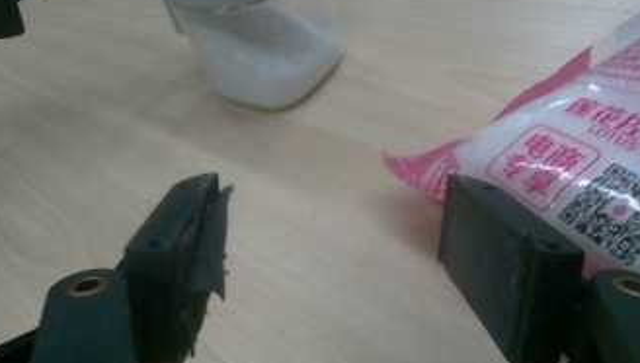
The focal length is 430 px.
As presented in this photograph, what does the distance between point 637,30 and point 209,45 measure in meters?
0.191

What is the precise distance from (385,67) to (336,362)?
0.547 feet

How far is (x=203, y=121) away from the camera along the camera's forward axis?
25.3 cm

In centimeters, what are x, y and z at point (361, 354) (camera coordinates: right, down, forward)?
(1.4, 6.0, 14.9)

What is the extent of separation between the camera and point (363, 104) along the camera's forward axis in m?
0.232

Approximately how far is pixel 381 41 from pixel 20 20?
19.3 centimetres

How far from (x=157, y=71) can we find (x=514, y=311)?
0.295m

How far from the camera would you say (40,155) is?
0.268m

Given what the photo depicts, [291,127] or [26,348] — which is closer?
[26,348]

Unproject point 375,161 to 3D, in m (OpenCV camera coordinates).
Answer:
(0.026, -0.010, 0.204)

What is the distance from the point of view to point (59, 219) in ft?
0.737

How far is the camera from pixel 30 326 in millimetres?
184

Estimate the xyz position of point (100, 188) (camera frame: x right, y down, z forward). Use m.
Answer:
(-0.125, 0.004, 0.234)

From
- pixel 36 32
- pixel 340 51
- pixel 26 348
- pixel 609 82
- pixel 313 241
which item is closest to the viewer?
pixel 26 348

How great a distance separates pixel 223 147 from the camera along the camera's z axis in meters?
0.234

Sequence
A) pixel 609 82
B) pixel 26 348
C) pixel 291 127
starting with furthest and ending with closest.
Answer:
pixel 291 127, pixel 609 82, pixel 26 348

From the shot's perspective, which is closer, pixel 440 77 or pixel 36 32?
pixel 440 77

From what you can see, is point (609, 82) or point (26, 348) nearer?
point (26, 348)

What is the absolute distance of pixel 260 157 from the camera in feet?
0.730

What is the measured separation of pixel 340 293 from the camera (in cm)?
16.5

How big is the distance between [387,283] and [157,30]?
0.975 feet

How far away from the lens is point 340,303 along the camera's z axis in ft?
0.533

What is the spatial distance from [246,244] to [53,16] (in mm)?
399
